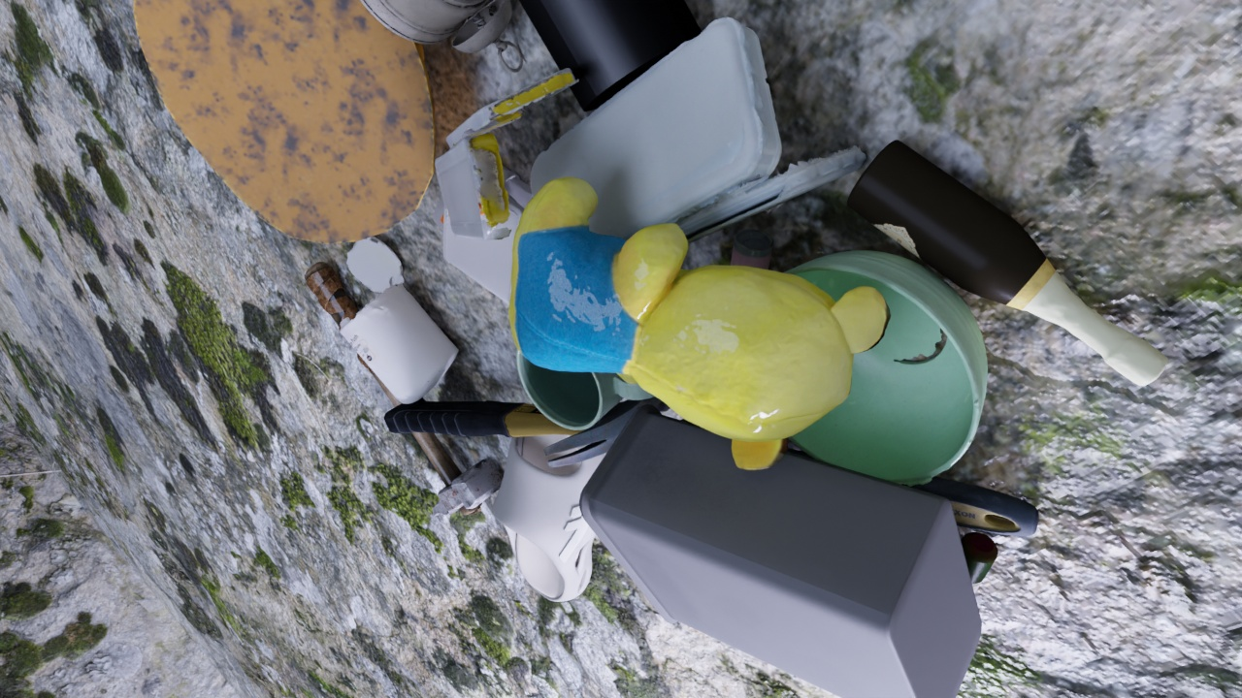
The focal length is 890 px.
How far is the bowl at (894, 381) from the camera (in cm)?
54.1
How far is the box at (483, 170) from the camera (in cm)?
59.1
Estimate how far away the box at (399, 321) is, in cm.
87.6
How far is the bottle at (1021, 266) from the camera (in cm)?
48.6
